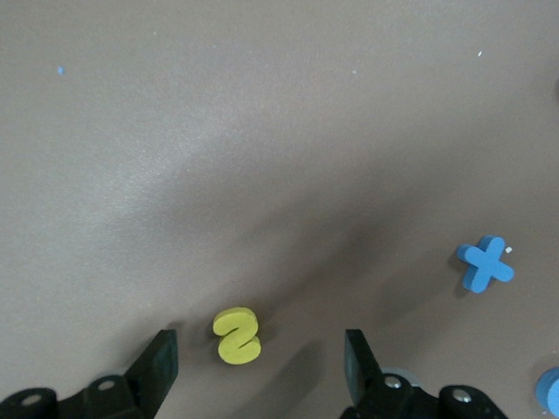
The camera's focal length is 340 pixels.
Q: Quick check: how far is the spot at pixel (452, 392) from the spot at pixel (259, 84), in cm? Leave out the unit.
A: 14.1
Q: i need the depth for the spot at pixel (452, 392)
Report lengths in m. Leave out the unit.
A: 0.101
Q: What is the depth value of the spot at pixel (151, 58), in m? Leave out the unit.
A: 0.150
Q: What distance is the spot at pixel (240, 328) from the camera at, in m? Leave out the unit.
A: 0.156
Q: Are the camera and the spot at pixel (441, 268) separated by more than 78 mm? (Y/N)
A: Y
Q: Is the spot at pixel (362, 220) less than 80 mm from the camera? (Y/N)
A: N
